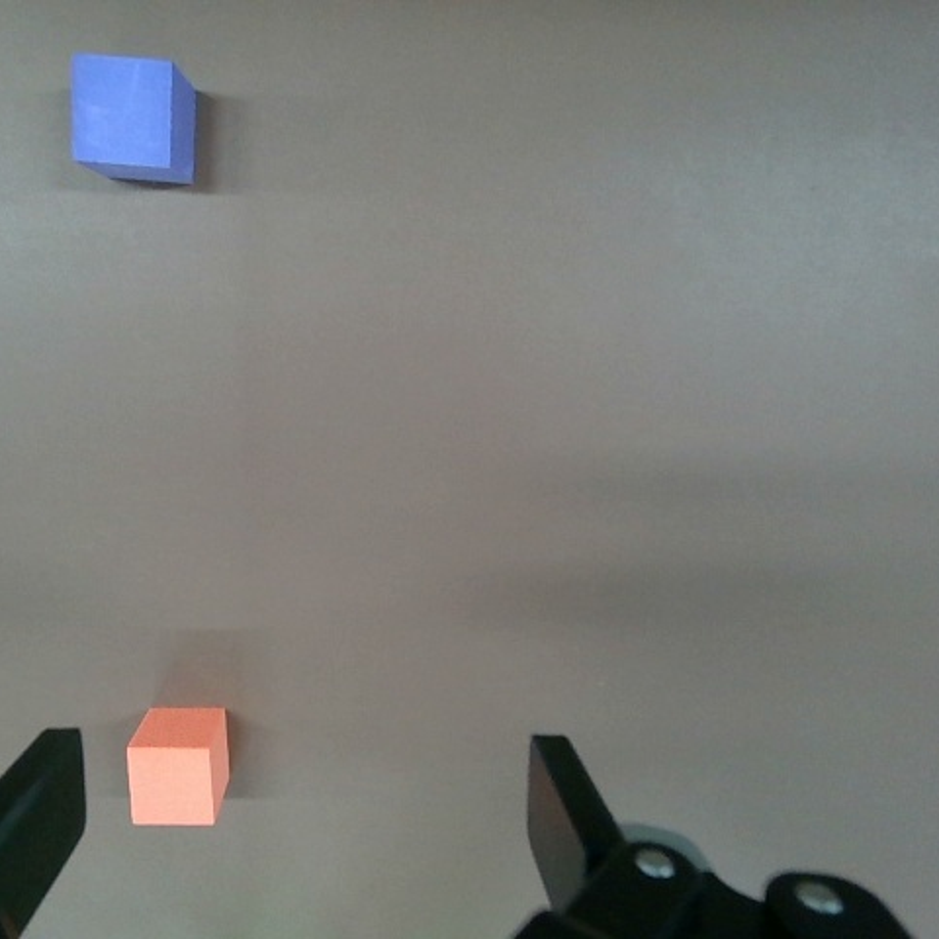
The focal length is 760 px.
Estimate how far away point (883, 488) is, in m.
0.553
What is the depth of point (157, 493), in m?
0.557
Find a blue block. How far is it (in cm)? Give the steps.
Position in the image: (134, 106)
Opposite edges: (73, 118), (194, 118)
Span in pixels = 194 - 73 = 121 px
Actual span ~ 7.4 cm
Depth = focal length * actual span / span in pixels = 760 * 7.4 / 121 = 46.5 cm
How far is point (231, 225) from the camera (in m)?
0.517
